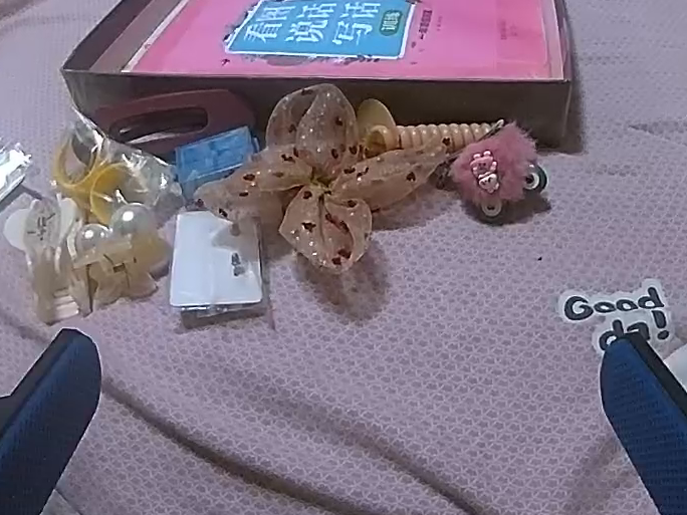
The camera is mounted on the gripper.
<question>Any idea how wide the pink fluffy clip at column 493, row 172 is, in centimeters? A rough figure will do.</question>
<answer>4</answer>
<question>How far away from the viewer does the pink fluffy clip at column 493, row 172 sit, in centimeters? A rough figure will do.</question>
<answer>27</answer>
